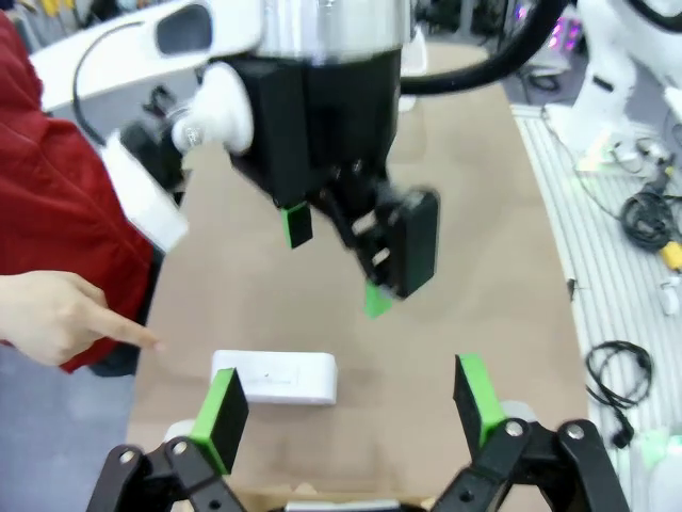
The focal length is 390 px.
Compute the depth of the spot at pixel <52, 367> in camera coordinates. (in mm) about 1438 millimeters
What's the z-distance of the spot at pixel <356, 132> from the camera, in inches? about 6.8 inches
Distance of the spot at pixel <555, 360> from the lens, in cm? about 44.5 centimeters
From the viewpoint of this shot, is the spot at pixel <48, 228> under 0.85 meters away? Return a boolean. true
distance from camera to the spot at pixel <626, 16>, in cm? about 46.4 centimeters
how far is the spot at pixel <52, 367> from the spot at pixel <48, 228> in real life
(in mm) about 1472 millimeters
